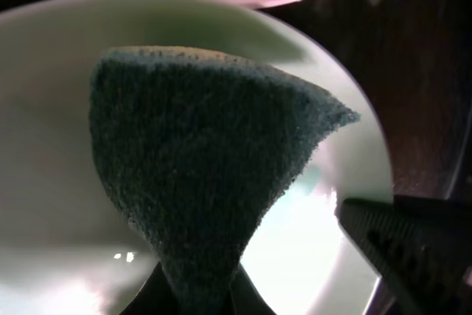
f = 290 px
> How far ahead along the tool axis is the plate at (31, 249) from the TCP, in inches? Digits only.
0.2
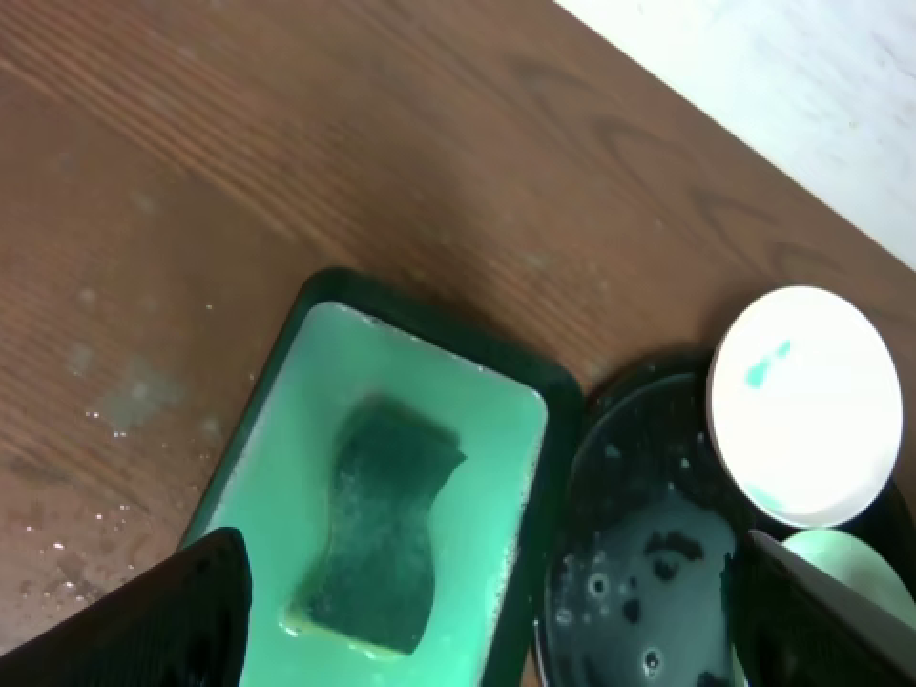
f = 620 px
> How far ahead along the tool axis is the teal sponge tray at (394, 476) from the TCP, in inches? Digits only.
8.7
